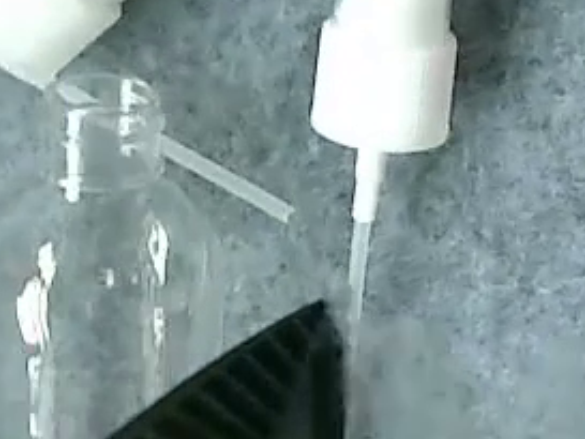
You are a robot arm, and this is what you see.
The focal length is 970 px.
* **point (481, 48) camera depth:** 16 cm.
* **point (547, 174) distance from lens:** 17 cm.
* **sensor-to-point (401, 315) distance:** 19 cm.
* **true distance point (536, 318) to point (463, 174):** 3 cm.
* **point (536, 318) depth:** 19 cm.
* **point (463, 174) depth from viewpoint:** 17 cm.
